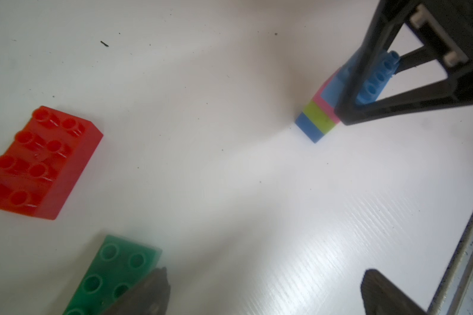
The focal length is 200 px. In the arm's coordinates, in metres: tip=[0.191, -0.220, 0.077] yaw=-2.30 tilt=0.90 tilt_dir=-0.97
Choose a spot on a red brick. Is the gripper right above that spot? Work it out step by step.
Red brick: pixel (39, 161)
Going straight down, the gripper lands at: (240, 270)
Error right in the picture ≈ -0.133 m
Error up in the picture ≈ 0.060 m
Picture right, in the arm's axes = (cos(yaw), sin(yaw)) = (cos(-2.30), sin(-2.30)) = (-0.666, -0.746)
Picture up, in the arm's axes = (-sin(yaw), cos(yaw)) = (0.746, -0.666)
Move = error right × picture right + error up × picture up = -0.133 × (-0.666, -0.746) + 0.060 × (0.746, -0.666) = (0.133, 0.059) m
New position = tip + move = (0.191, -0.220) + (0.133, 0.059) = (0.324, -0.161) m
Length of the move = √(0.133² + 0.059²) = 0.145 m
Lined up (within 0.02 m)? 0.145 ≥ 0.02, so no
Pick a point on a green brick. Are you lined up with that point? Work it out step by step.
Green brick: pixel (104, 285)
Going straight down, the gripper lands at: (240, 270)
Error right in the picture ≈ -0.082 m
Error up in the picture ≈ -0.005 m
Picture right, in the arm's axes = (cos(yaw), sin(yaw)) = (cos(-2.30), sin(-2.30)) = (-0.666, -0.746)
Picture up, in the arm's axes = (-sin(yaw), cos(yaw)) = (0.746, -0.666)
Move = error right × picture right + error up × picture up = -0.082 × (-0.666, -0.746) + (-0.005) × (0.746, -0.666) = (0.051, 0.065) m
New position = tip + move = (0.191, -0.220) + (0.051, 0.065) = (0.242, -0.155) m
Length of the move = √(0.051² + 0.065²) = 0.083 m
Lined up (within 0.02 m)? 0.083 ≥ 0.02, so no
